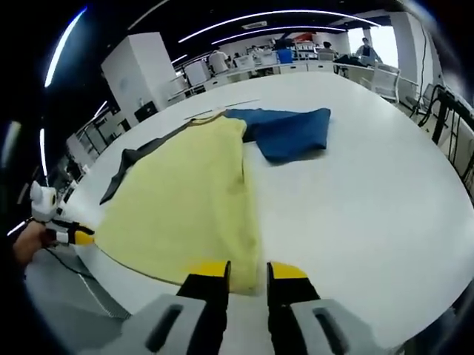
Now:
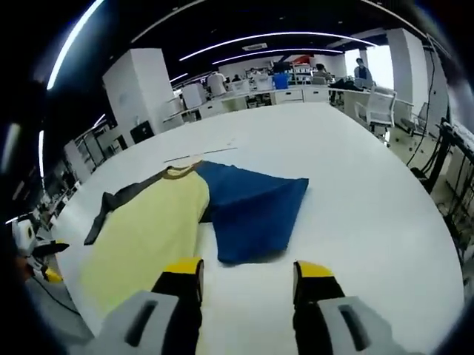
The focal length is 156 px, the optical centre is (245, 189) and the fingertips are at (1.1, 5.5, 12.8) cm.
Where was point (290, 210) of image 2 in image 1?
[322, 123]
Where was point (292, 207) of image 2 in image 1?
[322, 122]
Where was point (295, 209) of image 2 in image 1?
[325, 124]
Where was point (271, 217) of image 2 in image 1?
[308, 127]
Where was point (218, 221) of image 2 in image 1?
[261, 135]
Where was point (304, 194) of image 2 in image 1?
[329, 121]
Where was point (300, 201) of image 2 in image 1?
[328, 121]
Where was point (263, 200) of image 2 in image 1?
[297, 118]
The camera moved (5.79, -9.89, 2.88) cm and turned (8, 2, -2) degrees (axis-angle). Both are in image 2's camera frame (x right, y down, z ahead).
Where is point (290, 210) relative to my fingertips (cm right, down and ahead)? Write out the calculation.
Same point in image 1: (322, 123)
Lens distortion: too large to triangulate
Estimated depth ≈ 20.2 cm
Right of the camera ≈ 6.0 cm
Down from the camera ≈ 2.8 cm
Offset = (right, down, depth) - fingertips = (6.0, 2.8, 20.2) - (1.1, 5.5, 12.8) = (4.9, -2.7, 7.4) cm
Between the fingers? no
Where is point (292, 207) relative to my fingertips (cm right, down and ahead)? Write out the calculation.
Same point in image 1: (322, 122)
Lens distortion: too large to triangulate
Estimated depth ≈ 20.5 cm
Right of the camera = (x - centre x) * depth / focal length = (292 - 245) * 20.5 / 156 = 6.2 cm
Down from the camera = (y - centre y) * depth / focal length = (207 - 189) * 20.5 / 156 = 2.4 cm
Offset = (right, down, depth) - fingertips = (6.2, 2.4, 20.5) - (1.1, 5.5, 12.8) = (5.1, -3.1, 7.7) cm
Between the fingers? no
